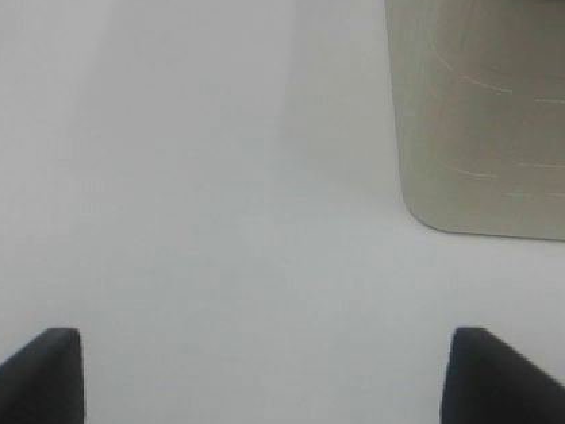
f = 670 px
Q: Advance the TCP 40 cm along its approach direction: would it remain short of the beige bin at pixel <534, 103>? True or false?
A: False.
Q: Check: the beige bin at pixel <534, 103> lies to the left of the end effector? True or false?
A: False.
